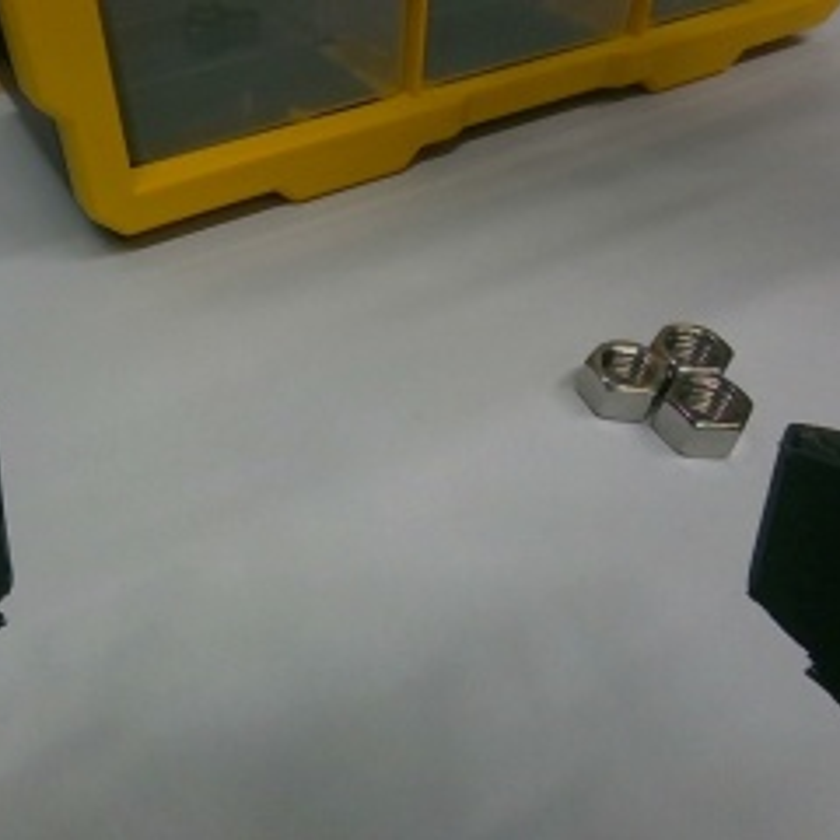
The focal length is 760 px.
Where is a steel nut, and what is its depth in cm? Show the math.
Pixel: (701, 414)
Edge pixels: (682, 454), (720, 379)
Apparent span = sqrt((720 - 682)**2 + (454 - 379)**2) = 84 px
Actual span ~ 2.2 cm
Depth = focal length * actual span / apparent span = 760 * 2.2 / 84 = 19.9 cm
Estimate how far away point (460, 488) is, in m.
0.196
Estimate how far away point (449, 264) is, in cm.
26.4
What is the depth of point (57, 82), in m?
0.224
